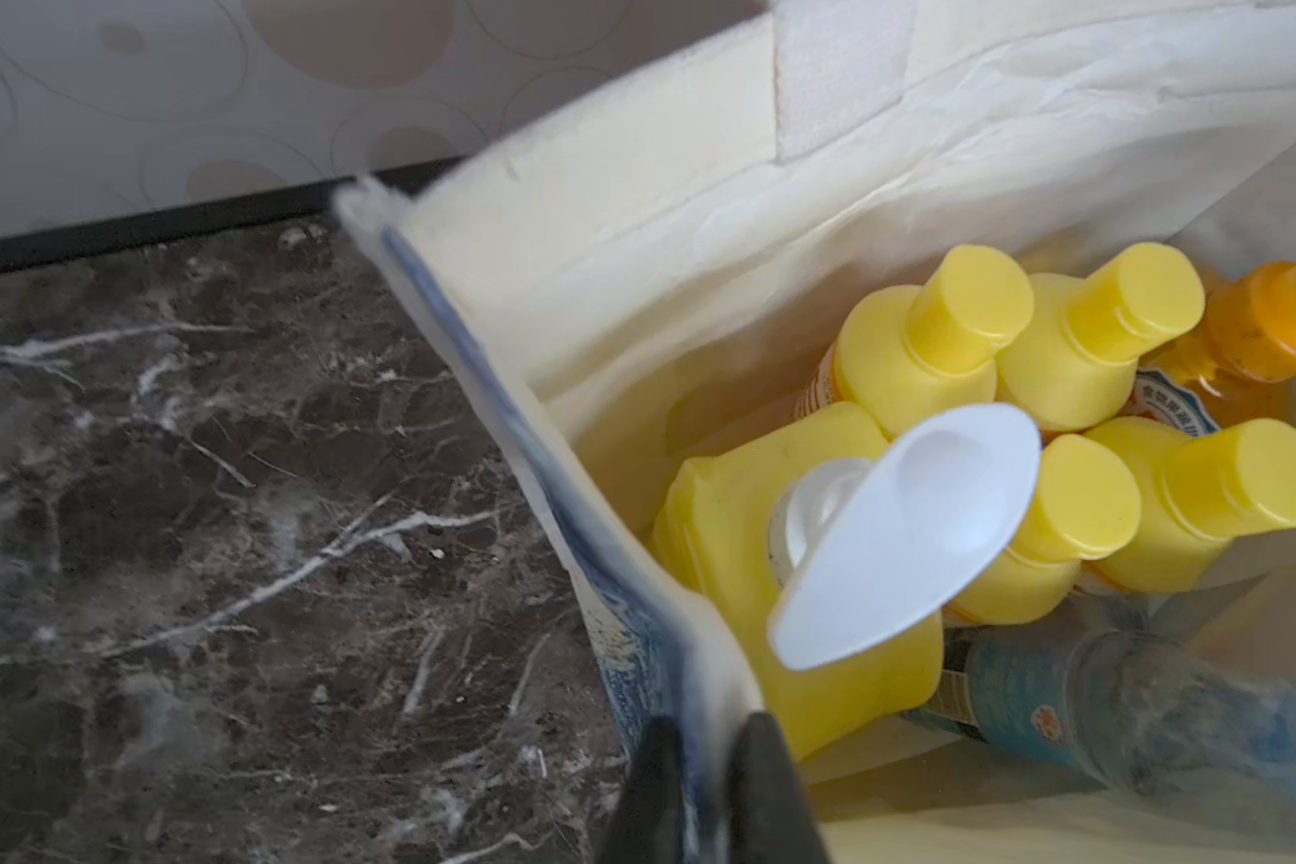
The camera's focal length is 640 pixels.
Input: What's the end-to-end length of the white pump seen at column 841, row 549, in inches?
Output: Approx. 1.9 inches.
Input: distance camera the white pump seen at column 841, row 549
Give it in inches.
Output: Approx. 4.0 inches.
